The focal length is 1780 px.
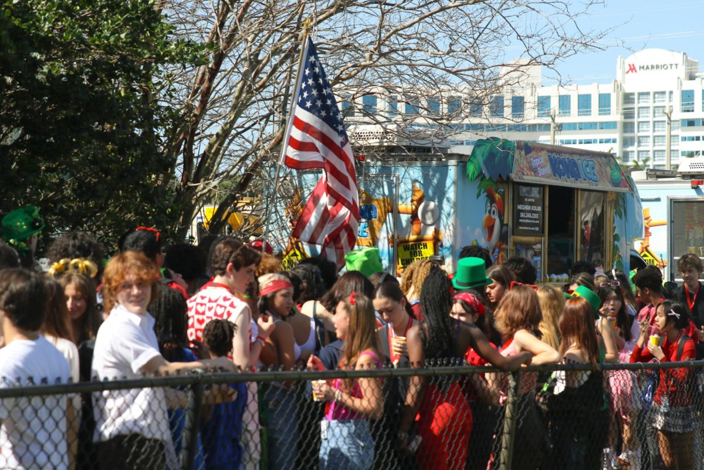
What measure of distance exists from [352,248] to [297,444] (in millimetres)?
7492

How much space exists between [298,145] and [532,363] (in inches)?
206

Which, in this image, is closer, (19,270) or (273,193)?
(19,270)

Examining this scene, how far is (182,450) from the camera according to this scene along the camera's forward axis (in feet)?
25.2

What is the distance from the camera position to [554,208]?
2762cm

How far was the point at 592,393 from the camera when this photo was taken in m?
11.3

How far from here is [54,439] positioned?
724 centimetres

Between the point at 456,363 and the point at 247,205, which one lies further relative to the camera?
the point at 247,205

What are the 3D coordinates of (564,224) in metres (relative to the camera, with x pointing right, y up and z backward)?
(3.35, 0.17, -28.15)

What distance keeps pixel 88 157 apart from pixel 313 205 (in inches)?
116

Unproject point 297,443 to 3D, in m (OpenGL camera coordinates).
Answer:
(-0.29, -1.11, -9.50)

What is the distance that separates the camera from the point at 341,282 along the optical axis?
11.9 metres

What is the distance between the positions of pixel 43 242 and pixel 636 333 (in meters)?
5.75

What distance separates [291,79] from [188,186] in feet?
6.34

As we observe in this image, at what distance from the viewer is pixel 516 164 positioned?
24.6 meters

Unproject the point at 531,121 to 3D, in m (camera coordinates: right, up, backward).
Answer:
(2.72, 1.72, -27.02)

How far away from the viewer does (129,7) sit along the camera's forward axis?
674 inches

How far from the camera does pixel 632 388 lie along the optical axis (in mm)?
12554

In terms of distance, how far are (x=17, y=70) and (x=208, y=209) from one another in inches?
480

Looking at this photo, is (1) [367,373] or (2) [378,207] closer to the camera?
(1) [367,373]

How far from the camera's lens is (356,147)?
78.7ft

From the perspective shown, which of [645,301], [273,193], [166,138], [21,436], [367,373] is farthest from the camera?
[166,138]

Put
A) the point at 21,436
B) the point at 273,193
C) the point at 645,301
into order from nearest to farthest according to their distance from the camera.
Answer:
the point at 21,436, the point at 273,193, the point at 645,301
